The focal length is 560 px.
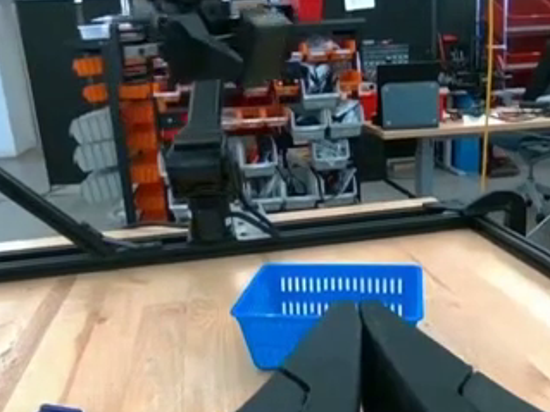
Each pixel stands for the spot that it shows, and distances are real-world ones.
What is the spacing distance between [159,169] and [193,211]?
6.373 ft

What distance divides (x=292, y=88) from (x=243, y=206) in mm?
1561

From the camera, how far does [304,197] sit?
231.5 cm

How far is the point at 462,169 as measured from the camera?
3658 mm

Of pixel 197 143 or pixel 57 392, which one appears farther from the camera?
pixel 197 143

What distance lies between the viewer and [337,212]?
2.759 feet

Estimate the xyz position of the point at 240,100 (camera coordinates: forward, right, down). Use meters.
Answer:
(2.273, -0.136, -0.420)

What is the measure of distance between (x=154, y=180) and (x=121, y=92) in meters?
0.417

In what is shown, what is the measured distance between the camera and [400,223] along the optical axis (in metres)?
0.768

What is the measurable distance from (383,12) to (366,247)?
12.654ft

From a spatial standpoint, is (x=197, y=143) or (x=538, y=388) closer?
(x=538, y=388)

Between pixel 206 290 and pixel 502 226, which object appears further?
pixel 502 226

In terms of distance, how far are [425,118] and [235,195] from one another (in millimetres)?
1669

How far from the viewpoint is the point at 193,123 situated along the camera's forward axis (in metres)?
0.705

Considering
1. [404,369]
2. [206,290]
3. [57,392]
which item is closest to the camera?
[404,369]

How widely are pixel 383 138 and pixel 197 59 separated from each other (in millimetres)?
1754

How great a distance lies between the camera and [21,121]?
4.634 meters

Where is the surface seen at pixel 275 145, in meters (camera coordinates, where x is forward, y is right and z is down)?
(2.310, 0.002, -0.245)

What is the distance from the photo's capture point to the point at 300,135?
2251 millimetres

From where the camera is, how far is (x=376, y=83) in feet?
7.286

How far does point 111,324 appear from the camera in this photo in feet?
1.859

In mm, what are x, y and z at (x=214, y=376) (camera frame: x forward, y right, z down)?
(458, -49, 141)

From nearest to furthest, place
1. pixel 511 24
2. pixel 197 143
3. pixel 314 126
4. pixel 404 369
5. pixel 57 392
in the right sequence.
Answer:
pixel 404 369
pixel 57 392
pixel 197 143
pixel 314 126
pixel 511 24
